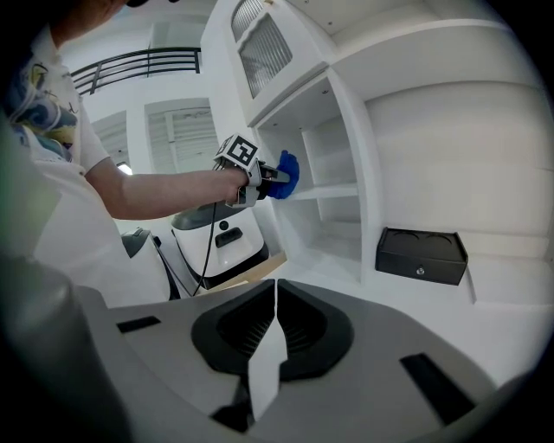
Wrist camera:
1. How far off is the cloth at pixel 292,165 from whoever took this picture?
358 millimetres
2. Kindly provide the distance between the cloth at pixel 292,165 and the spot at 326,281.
346 millimetres
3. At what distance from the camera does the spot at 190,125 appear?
1744 millimetres
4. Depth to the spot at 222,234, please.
682 millimetres
